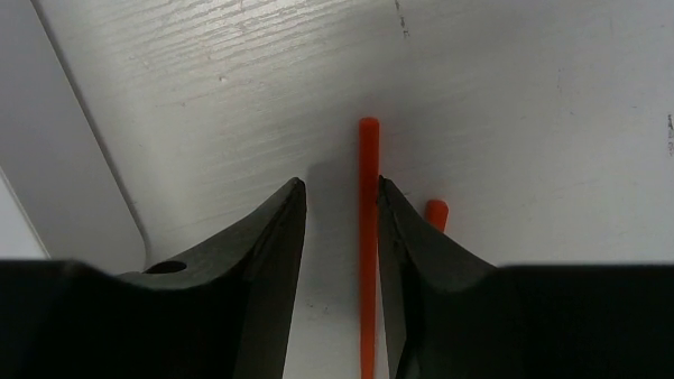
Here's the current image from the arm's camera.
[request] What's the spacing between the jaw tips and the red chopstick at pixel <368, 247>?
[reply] 2.9 cm away.
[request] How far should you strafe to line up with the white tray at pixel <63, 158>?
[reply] 8.7 cm left or so.
